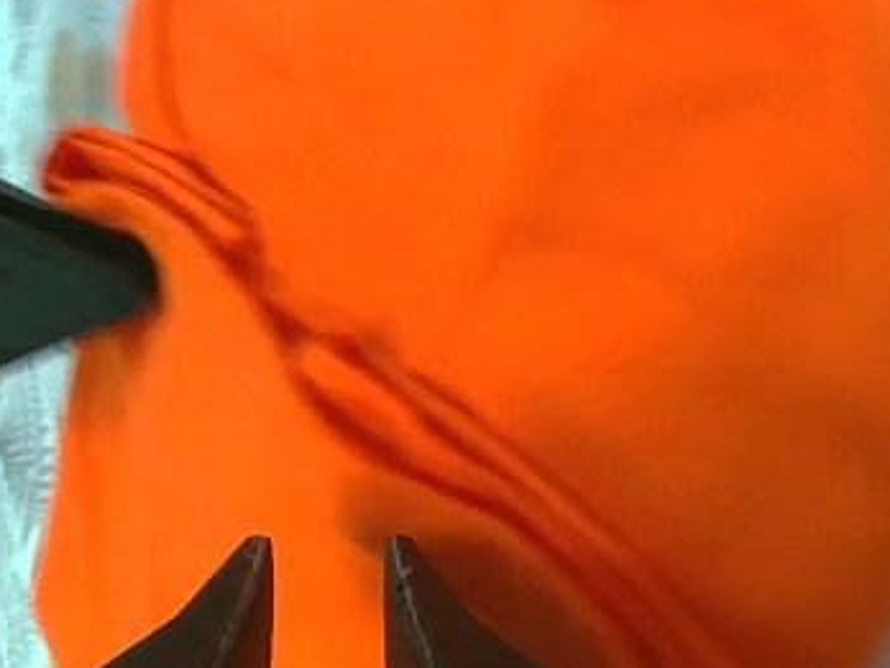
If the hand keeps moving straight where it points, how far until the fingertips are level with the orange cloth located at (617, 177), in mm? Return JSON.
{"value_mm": 32}
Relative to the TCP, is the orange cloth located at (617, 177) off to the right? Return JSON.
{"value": true}
